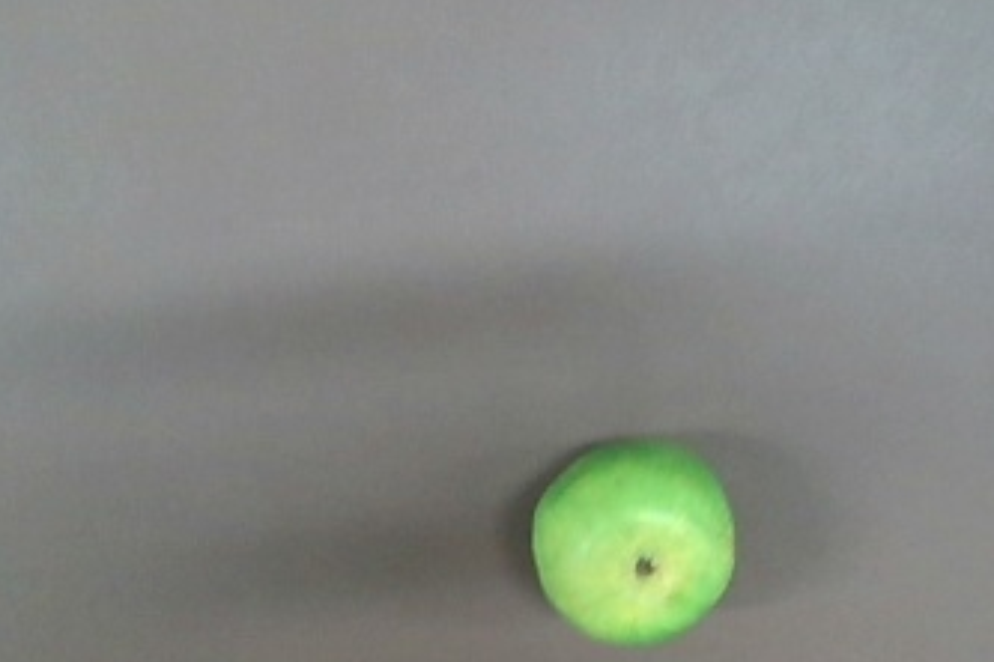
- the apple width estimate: 7 cm
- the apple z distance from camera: 42 cm
